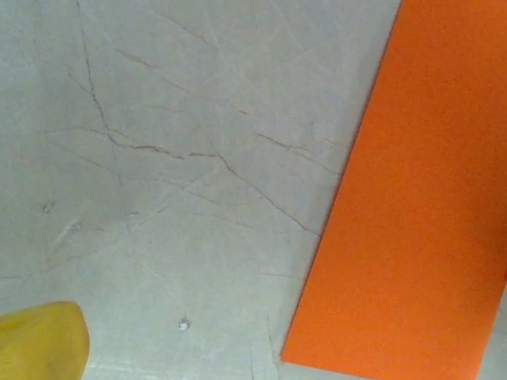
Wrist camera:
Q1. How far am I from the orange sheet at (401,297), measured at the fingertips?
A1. 118 millimetres

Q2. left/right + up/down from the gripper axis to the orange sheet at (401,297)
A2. right 40 millimetres / down 73 millimetres

